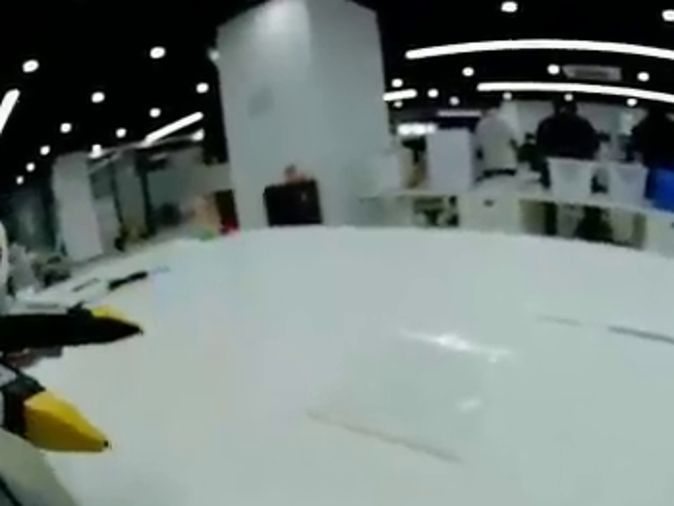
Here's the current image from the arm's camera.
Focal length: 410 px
**Question:** Roughly how far is point x=613, y=421 from the thick white square column at x=300, y=105 in the actual scene (meters)? Digits only.
**Answer:** 2.84

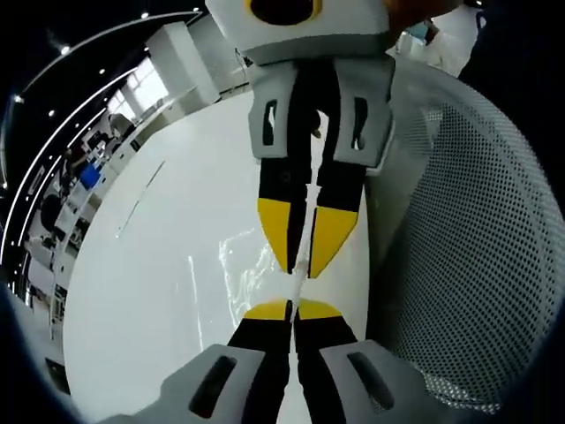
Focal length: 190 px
**Question:** Roughly how far is point x=245, y=208 from point x=354, y=234 in the actual scene (meters)? Digits only.
**Answer:** 0.15

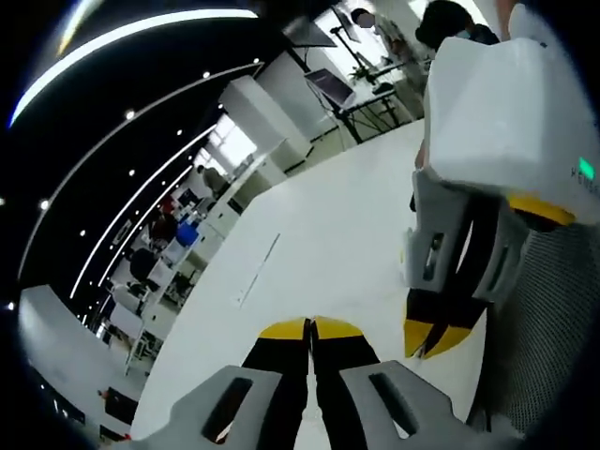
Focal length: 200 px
**Question:** Roughly how far is the monitor at x=328, y=86 from the white table at x=328, y=225 in the actual scene (meters)? Digits only.
**Answer:** 0.72

